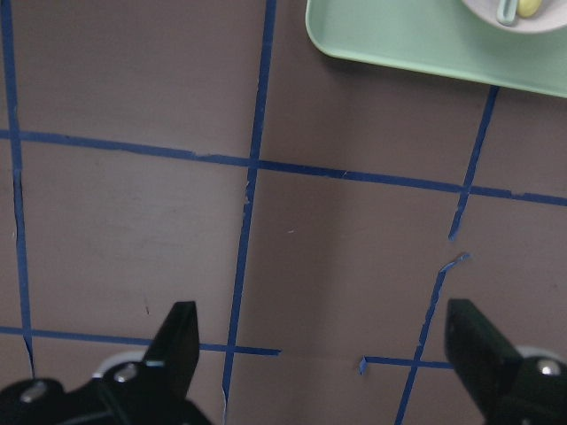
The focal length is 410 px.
Is the plate at pixel <550, 18> at a distance of less than 50cm from the tips of the gripper fingers? Yes or no?
Answer:
yes
